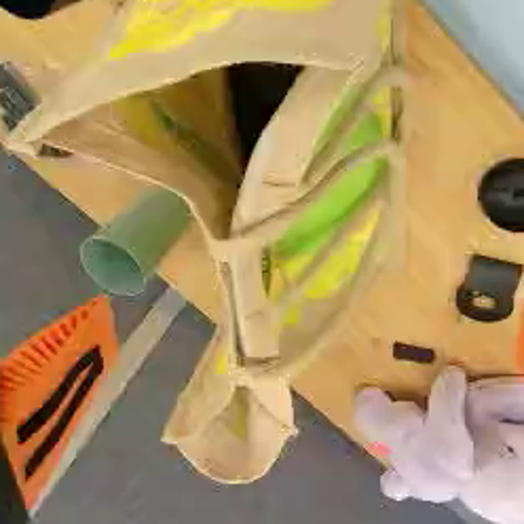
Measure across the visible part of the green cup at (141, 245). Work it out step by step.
Physical span ≈ 7.6 cm
Edge pixels: (117, 216), (156, 263)
Apparent span = √((156 - 117)² + (263 - 216)²) = 61 px
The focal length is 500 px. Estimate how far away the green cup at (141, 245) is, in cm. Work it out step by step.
Depth = focal length · physical span / apparent span = 500 · 7.6 / 61 = 62.3 cm
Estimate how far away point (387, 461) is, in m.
0.950
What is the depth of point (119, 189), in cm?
78.2
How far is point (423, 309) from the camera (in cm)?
72.4
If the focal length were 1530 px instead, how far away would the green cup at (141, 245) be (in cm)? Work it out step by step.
Depth = focal length · physical span / apparent span = 1530 · 7.6 / 61 = 190.6 cm
